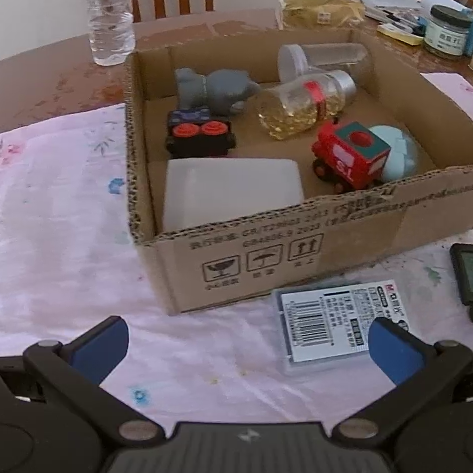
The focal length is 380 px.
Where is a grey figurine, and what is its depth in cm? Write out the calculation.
Location: (223, 90)
Opposite edges: (177, 90), (254, 93)
Apparent span = √((254 − 177)² + (93 − 90)²) = 77 px
True span ≈ 6.7 cm
Depth = focal length × true span ÷ apparent span = 380 × 6.7 ÷ 77 = 33.1 cm
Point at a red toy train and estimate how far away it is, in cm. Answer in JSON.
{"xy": [351, 156], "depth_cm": 23.8}
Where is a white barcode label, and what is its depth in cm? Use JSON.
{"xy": [326, 323], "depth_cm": 21.4}
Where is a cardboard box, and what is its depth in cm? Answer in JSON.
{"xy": [212, 265], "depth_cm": 19.3}
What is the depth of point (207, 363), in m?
0.208
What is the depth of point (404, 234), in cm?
23.1
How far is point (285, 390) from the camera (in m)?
0.199
